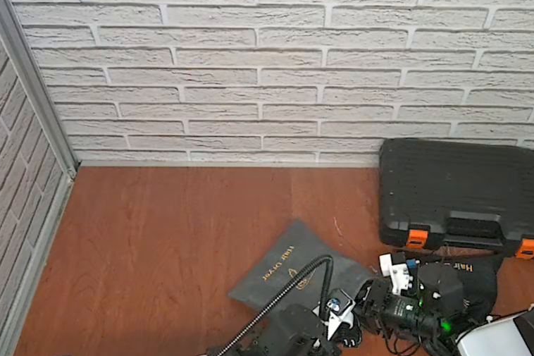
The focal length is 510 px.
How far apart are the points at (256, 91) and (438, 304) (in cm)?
60.9
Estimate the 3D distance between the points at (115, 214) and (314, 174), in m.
0.465
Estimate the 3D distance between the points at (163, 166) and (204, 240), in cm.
26.6
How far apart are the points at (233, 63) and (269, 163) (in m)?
0.282
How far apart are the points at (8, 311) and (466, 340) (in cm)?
86.2
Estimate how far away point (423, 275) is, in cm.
78.7
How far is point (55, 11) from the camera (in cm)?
96.7
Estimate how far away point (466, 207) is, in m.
1.056
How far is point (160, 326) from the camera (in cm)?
96.6
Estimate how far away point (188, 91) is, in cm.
110.9
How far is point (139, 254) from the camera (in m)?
1.069
